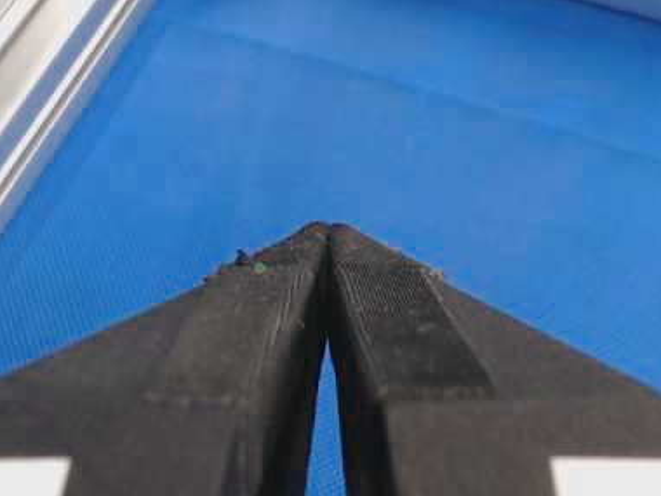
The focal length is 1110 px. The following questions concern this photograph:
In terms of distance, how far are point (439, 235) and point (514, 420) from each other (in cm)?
20.4

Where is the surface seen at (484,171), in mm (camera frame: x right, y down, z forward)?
(40, -20, 291)

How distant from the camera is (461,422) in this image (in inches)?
2.94

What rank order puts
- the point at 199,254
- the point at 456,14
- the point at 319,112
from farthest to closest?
the point at 456,14 → the point at 319,112 → the point at 199,254

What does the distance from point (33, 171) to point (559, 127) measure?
0.458ft

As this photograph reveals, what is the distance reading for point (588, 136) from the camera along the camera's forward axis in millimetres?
301

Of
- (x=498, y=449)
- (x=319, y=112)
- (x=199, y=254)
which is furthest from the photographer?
(x=319, y=112)

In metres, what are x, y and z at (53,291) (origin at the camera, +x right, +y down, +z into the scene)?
(-0.065, 0.010, 0.259)

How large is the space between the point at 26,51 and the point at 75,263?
56 mm

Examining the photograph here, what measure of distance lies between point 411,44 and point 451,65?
1.4 centimetres

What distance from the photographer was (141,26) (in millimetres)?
312

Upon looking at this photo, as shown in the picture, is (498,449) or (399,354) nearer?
(498,449)

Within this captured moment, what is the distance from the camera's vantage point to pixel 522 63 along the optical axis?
315 millimetres

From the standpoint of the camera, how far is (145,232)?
27.1 cm

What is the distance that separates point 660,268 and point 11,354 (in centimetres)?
15.8

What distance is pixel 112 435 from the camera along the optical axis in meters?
0.074

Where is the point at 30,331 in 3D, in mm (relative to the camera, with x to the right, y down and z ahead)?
(-69, 19, 253)

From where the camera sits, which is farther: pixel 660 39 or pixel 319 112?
pixel 660 39

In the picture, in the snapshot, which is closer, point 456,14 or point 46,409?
point 46,409

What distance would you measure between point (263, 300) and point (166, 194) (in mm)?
170

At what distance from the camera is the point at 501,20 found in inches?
12.79

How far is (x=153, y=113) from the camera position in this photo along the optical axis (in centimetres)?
29.4

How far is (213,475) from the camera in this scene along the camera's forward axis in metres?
0.070
